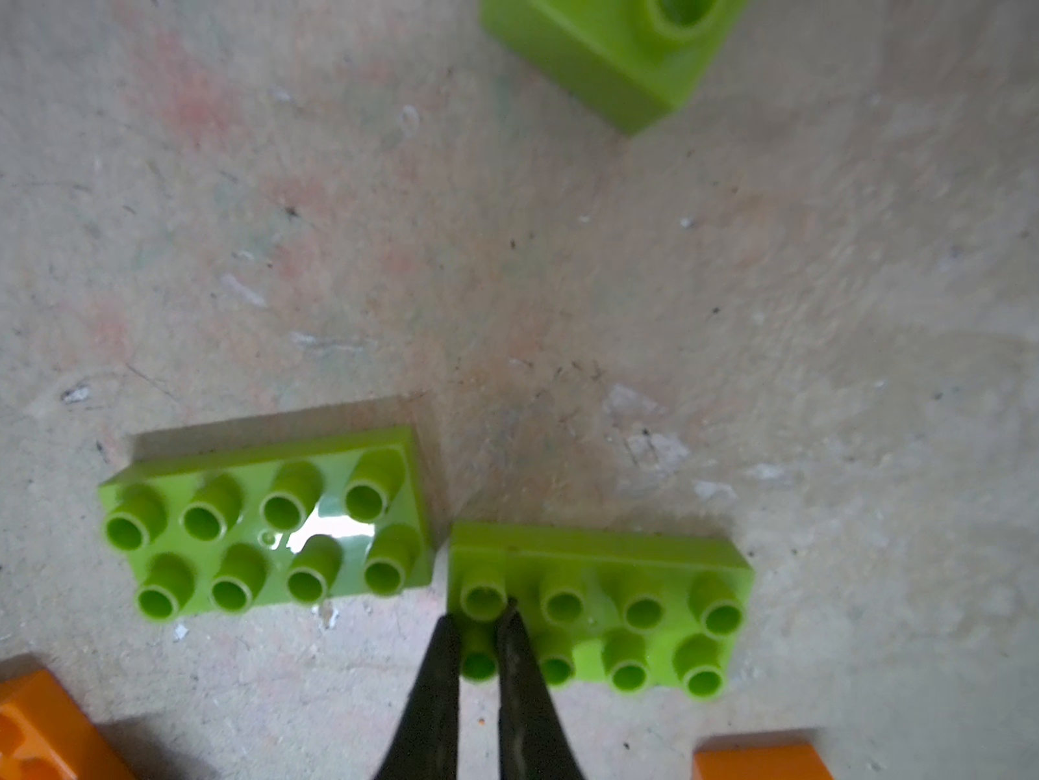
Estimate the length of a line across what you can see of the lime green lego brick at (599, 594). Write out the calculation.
Physical size ≈ 3.3 cm
Endpoints: (593, 680), (604, 531)
Apparent size = √((604 - 593)² + (680 - 531)²) = 149 px
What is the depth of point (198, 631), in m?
0.111
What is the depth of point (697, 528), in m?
0.099
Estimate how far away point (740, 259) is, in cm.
8.1
